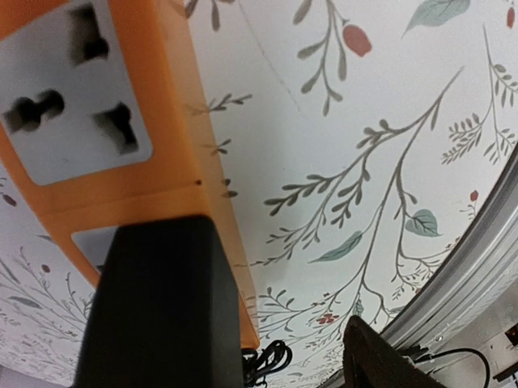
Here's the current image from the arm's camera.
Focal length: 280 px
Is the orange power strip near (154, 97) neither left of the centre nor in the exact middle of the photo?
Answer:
no
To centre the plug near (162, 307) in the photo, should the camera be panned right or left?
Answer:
left
